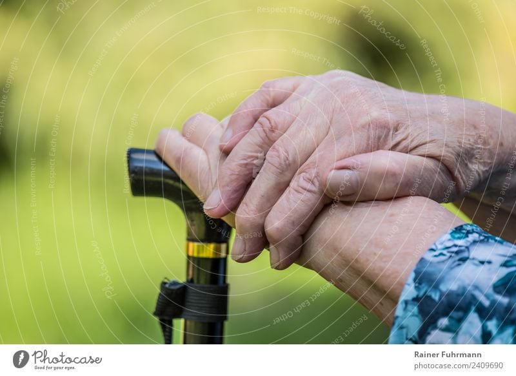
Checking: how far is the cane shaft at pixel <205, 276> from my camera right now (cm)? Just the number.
45.0
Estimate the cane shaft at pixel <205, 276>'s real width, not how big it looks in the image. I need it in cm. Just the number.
1.9
